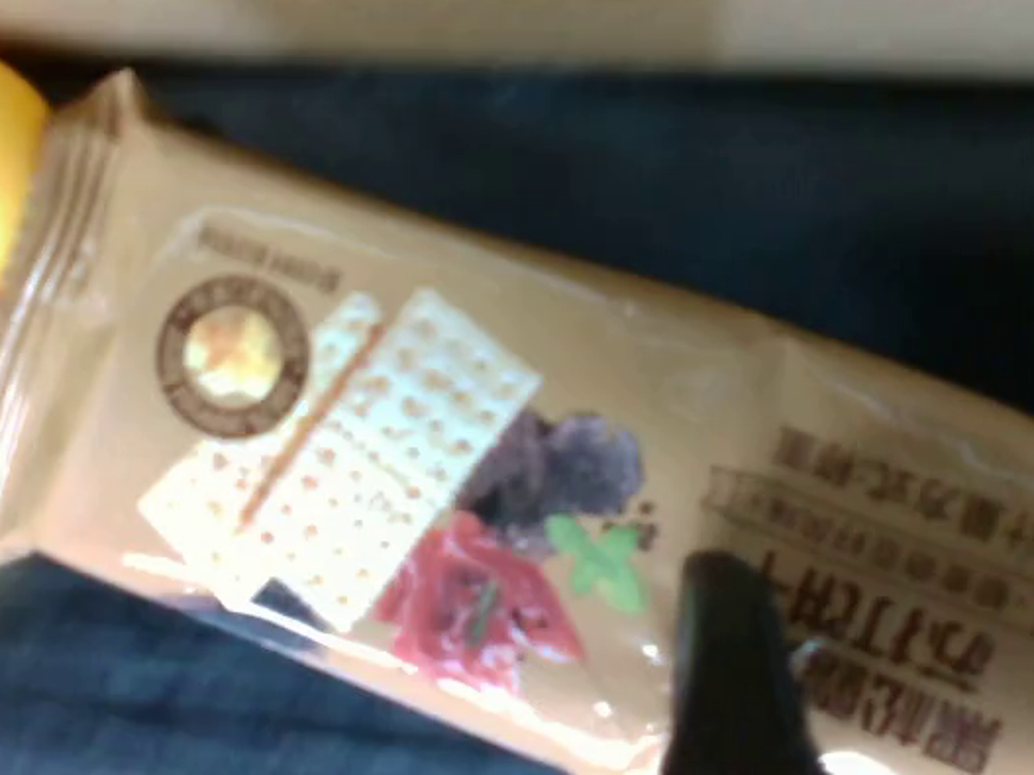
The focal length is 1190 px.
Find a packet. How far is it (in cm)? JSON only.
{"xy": [422, 454], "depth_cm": 12.0}
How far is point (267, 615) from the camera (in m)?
0.123
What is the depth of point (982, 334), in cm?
14.8
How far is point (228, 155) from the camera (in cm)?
12.7
